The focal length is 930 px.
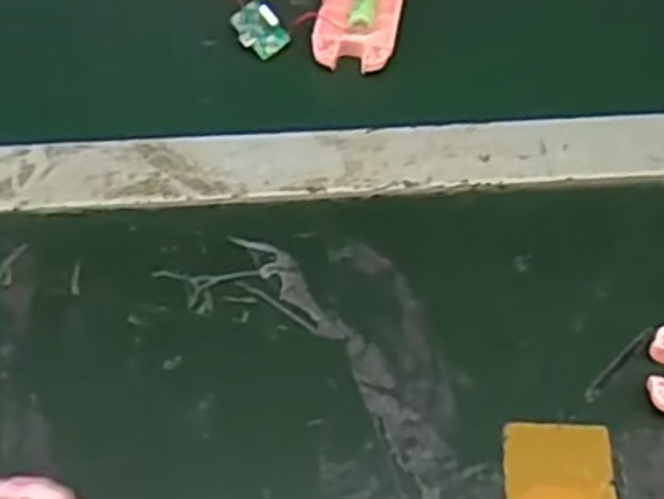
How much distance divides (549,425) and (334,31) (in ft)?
0.818

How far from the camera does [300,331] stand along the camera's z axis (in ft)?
1.389

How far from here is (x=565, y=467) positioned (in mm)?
390

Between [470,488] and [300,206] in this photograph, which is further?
[300,206]

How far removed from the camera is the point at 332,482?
0.383 metres

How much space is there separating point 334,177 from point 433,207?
0.052m

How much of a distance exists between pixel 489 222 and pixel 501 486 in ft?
0.447

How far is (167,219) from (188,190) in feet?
0.059

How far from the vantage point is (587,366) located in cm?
41.8

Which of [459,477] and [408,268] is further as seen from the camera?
[408,268]

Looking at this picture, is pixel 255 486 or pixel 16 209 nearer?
pixel 255 486

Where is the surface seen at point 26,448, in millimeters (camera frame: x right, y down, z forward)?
(-126, 82, 388)

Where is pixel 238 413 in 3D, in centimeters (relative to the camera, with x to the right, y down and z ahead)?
(-4.0, 7.0, 40.0)

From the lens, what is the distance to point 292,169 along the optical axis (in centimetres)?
46.5

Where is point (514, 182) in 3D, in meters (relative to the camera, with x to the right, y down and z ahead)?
(0.091, -0.034, 0.468)

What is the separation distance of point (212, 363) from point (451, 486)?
116mm

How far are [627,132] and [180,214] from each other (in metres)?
0.228

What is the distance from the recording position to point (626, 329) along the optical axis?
1.401 ft

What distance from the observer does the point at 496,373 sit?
415 millimetres

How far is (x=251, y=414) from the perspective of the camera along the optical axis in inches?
15.73

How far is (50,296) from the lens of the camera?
0.429 meters
